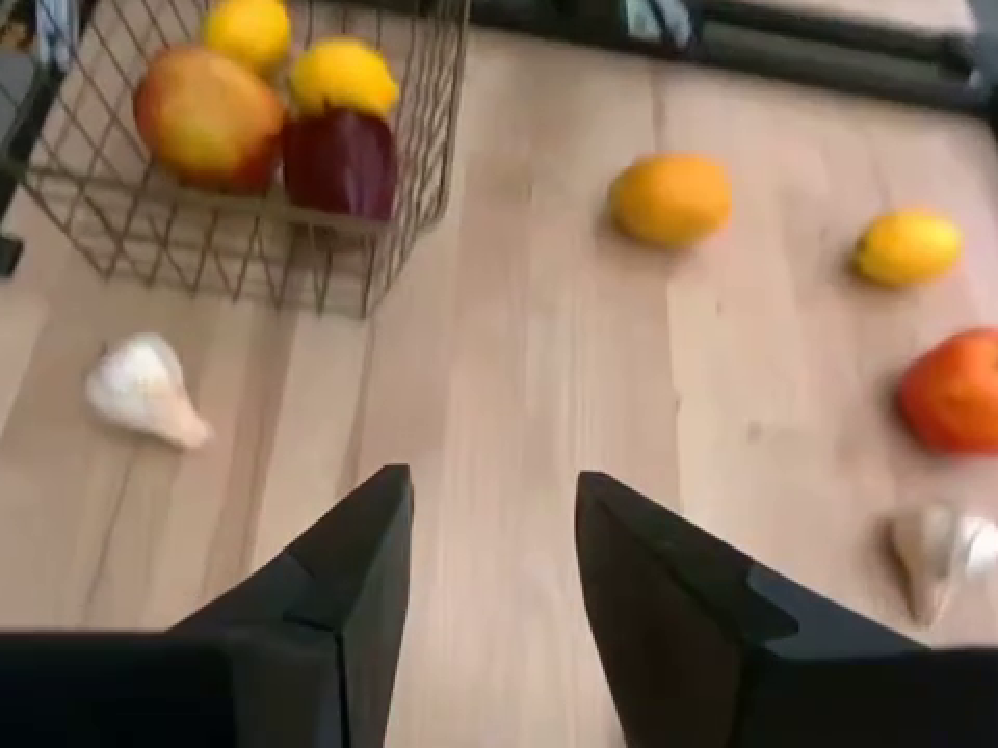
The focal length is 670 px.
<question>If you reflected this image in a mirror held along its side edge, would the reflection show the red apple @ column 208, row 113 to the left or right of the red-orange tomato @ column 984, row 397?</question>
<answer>Right.</answer>
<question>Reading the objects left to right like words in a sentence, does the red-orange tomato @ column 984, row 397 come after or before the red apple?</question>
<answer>After.</answer>
